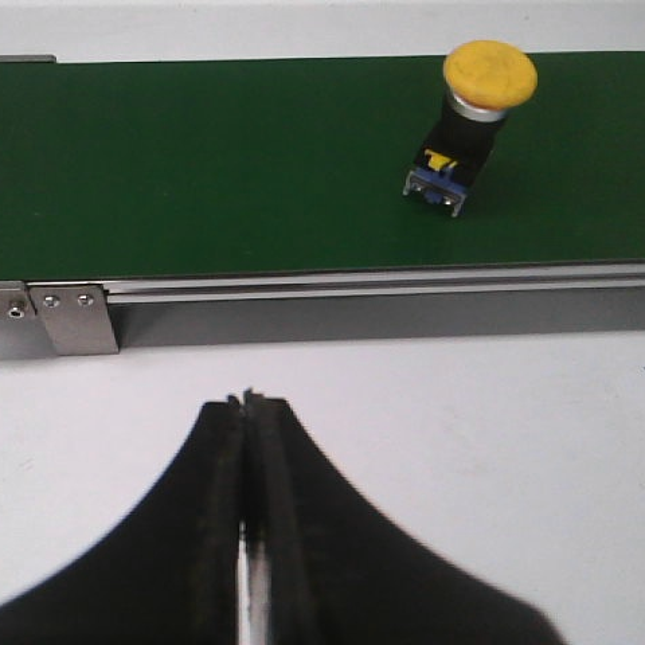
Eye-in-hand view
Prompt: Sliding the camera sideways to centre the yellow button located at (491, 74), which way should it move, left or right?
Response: right

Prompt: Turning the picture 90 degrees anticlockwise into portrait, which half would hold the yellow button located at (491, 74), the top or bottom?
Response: top

